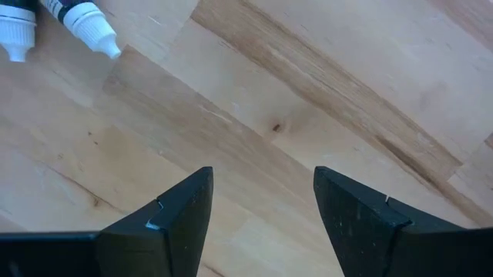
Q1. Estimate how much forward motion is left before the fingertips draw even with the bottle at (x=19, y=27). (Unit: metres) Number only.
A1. 0.034

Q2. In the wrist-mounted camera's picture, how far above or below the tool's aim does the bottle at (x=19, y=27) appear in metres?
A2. 0.064 up

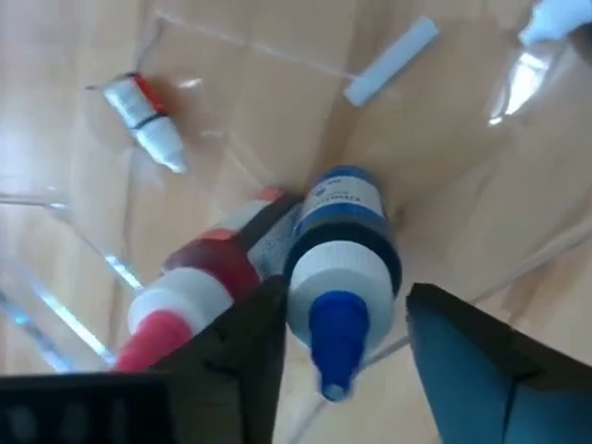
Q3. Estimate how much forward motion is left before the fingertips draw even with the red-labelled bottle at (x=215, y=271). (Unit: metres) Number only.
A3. 0.006

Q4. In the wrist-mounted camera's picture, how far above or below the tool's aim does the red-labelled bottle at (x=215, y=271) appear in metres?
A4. 0.004 up

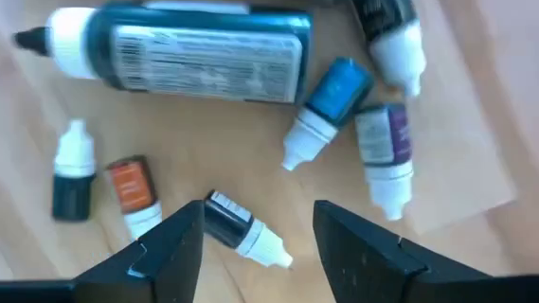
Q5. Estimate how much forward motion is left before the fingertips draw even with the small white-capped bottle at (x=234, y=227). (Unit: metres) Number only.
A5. 0.024

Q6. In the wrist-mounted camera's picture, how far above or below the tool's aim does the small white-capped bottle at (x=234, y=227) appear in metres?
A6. 0.019 down

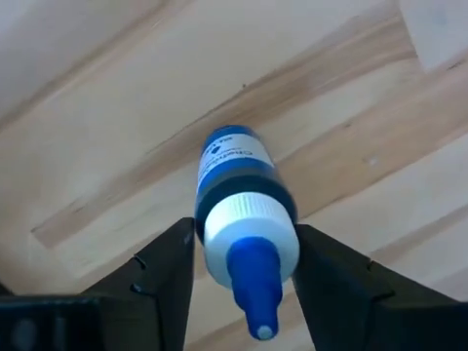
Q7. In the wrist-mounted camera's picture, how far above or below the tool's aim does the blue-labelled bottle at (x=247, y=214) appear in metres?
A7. 0.018 up

